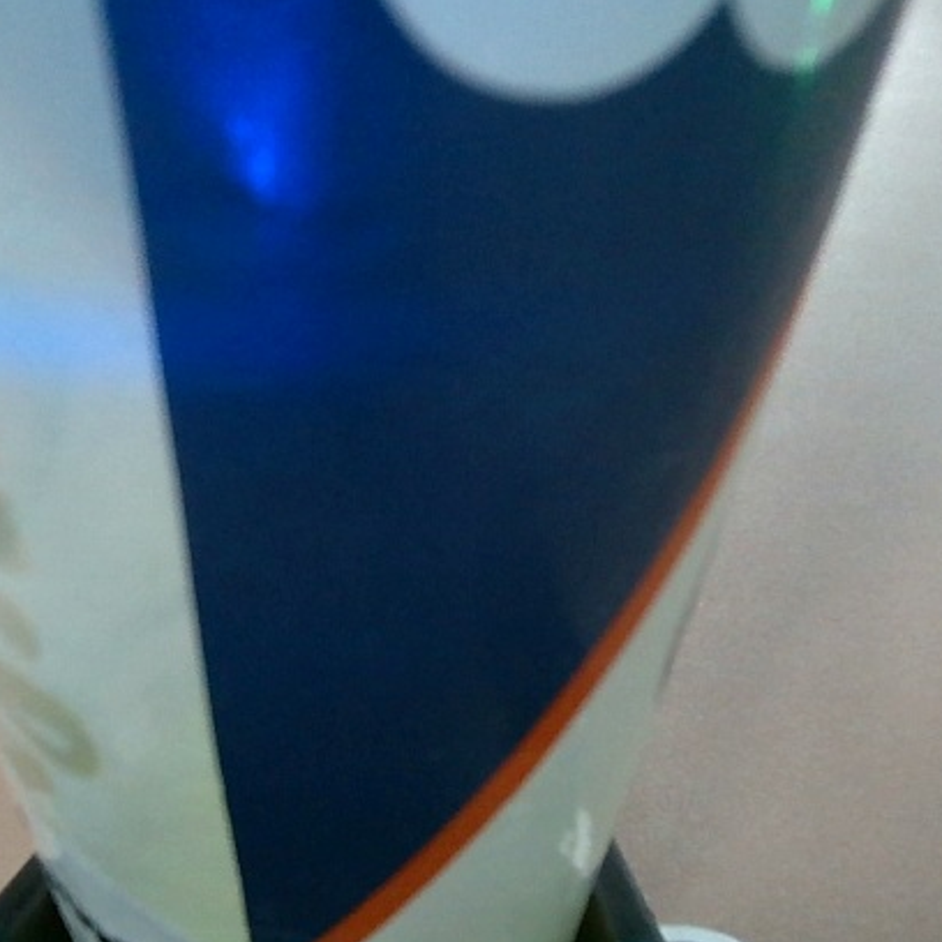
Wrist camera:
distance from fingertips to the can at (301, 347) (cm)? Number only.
13.4
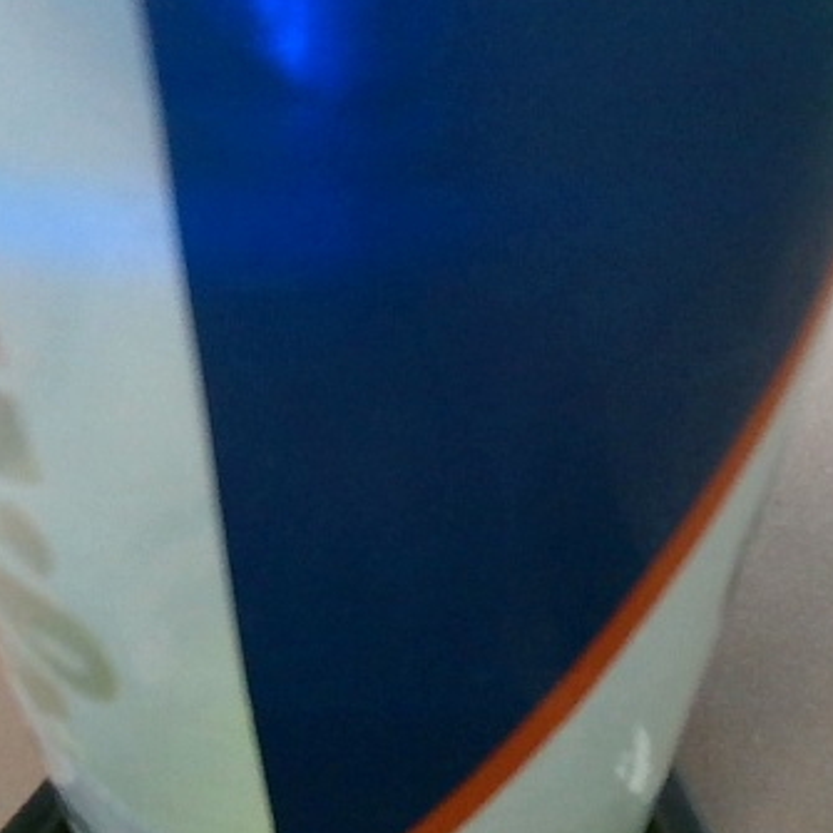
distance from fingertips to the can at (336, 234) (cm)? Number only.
13.4
